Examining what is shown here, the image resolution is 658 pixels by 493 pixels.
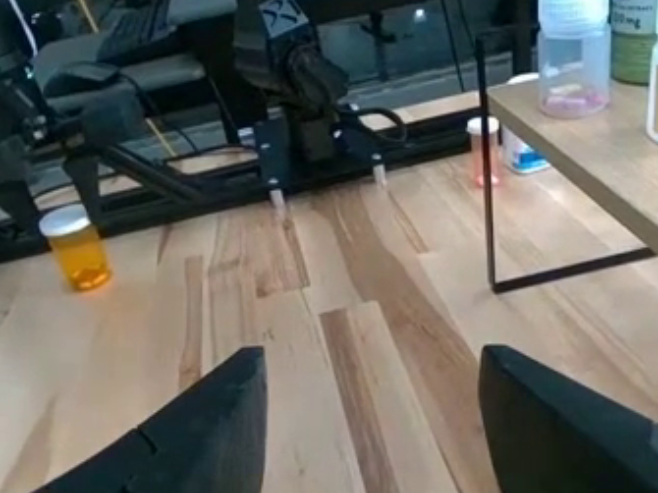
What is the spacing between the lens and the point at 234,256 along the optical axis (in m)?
0.582

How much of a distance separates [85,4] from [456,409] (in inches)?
144.96

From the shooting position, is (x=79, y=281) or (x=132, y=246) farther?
(x=132, y=246)

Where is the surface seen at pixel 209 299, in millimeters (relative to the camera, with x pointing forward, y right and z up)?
(526, -99, -44)

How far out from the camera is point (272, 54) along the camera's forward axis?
58.4 centimetres

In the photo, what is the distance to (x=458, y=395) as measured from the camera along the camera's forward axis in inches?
14.90

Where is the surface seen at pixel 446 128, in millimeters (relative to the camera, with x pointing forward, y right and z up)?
(720, 132, 131)

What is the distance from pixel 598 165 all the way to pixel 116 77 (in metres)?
0.879

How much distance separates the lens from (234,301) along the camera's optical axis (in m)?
0.515

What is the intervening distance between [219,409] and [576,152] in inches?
10.18

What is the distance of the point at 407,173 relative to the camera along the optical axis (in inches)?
26.29

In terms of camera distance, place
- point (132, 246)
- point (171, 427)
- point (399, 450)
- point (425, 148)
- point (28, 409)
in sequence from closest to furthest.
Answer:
1. point (171, 427)
2. point (399, 450)
3. point (28, 409)
4. point (132, 246)
5. point (425, 148)

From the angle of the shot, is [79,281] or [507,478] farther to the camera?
[79,281]

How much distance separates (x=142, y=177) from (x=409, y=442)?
0.428 m

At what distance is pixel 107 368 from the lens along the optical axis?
18.33 inches

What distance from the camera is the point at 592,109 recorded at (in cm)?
32.4

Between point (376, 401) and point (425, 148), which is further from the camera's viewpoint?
point (425, 148)

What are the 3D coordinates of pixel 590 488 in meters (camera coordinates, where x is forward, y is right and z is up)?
(0.070, 0.029, -0.027)

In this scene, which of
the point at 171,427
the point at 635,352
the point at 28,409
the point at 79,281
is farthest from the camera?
the point at 79,281

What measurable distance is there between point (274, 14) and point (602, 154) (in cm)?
37.6

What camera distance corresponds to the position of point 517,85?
1.263 ft

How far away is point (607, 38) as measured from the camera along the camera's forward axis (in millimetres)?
309

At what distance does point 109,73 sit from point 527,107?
0.811m
